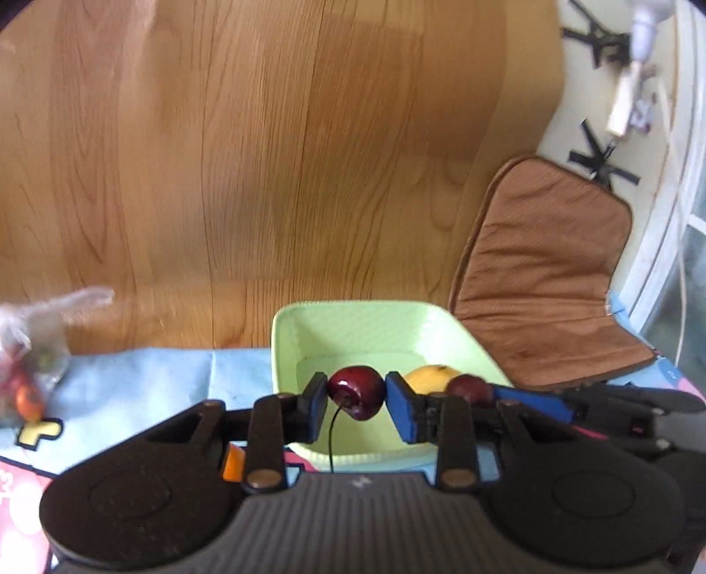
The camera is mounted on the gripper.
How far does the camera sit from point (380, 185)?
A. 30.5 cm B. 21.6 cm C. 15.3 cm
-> A
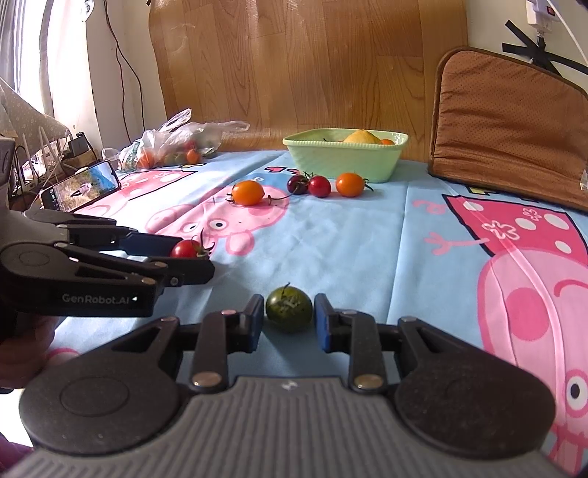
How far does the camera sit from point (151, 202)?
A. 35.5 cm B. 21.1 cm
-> A
